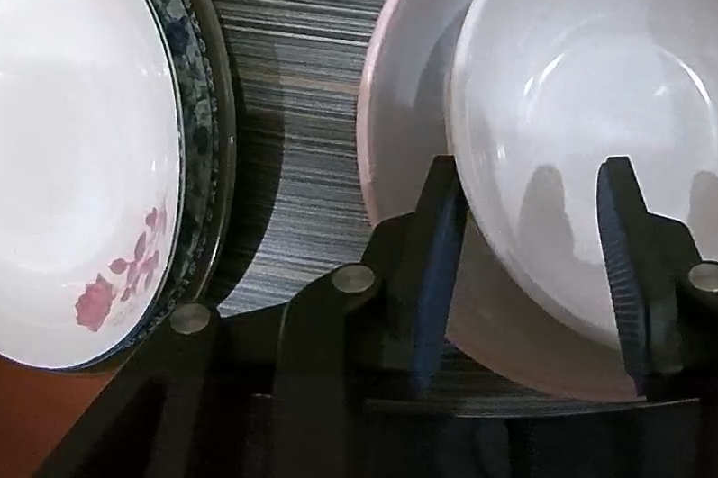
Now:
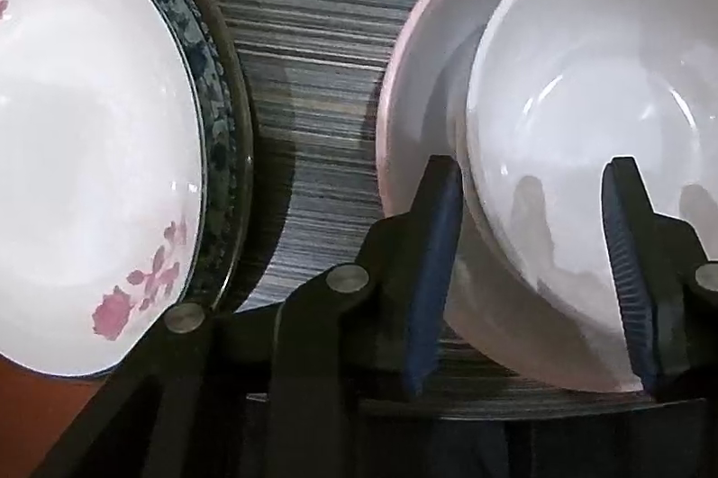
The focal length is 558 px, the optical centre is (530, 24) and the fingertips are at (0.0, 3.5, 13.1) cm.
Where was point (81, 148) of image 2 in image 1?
[68, 129]
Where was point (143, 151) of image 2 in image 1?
[124, 132]
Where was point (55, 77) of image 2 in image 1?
[37, 56]
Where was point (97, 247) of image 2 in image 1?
[80, 233]
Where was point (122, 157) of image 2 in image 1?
[103, 139]
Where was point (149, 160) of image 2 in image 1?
[130, 142]
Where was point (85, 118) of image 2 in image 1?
[66, 98]
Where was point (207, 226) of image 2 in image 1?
[188, 213]
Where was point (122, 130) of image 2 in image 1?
[103, 111]
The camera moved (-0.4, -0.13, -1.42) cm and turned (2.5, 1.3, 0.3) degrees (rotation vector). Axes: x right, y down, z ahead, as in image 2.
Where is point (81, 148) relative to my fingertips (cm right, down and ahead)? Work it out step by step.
In image 1: (68, 129)
Lens distortion: too large to triangulate
Depth ≈ 16.8 cm
Right of the camera ≈ -18.3 cm
Down from the camera ≈ 5.1 cm
Offset = (right, down, depth) - fingertips = (-18.3, 5.1, 16.8) - (0.0, 3.5, 13.1) = (-18.3, 1.6, 3.7) cm
Would the fingertips close on that exact spot? no
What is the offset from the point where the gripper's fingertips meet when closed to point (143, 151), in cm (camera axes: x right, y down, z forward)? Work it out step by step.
In image 1: (124, 132)
Lens distortion: too large to triangulate
Depth ≈ 17.2 cm
Right of the camera ≈ -14.8 cm
Down from the camera ≈ 4.9 cm
Offset = (right, down, depth) - fingertips = (-14.8, 4.9, 17.2) - (0.0, 3.5, 13.1) = (-14.8, 1.4, 4.1) cm
Would the fingertips close on that exact spot? no
